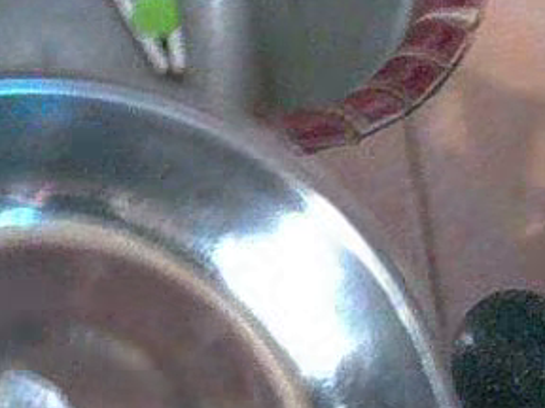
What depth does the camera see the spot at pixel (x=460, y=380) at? About 105 millimeters
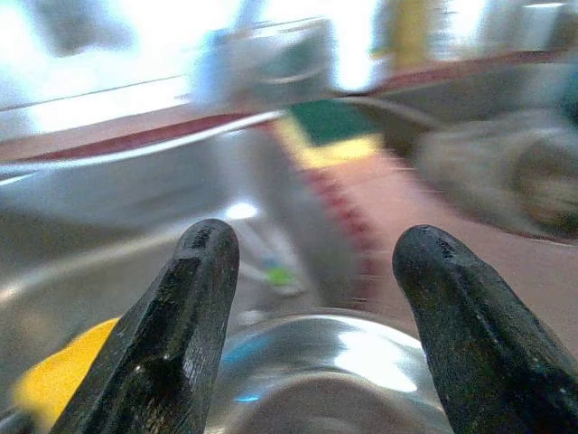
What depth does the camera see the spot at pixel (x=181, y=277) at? About 74 millimeters
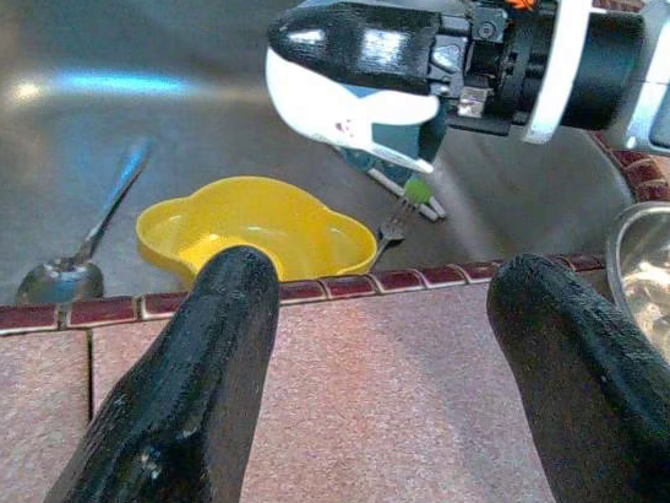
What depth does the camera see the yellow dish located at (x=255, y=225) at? About 321 millimeters
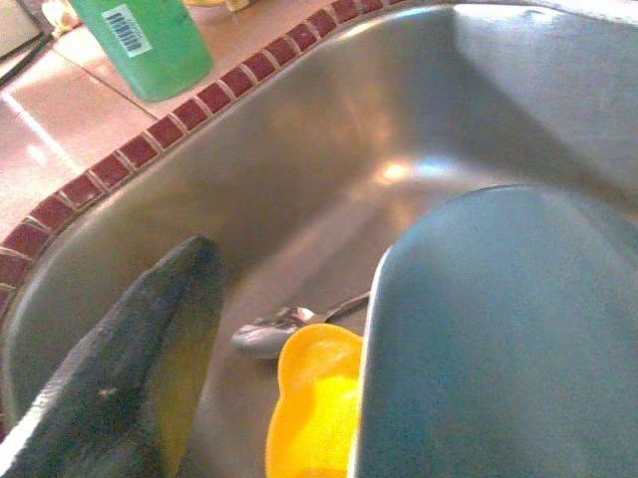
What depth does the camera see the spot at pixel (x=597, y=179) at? About 253 millimeters
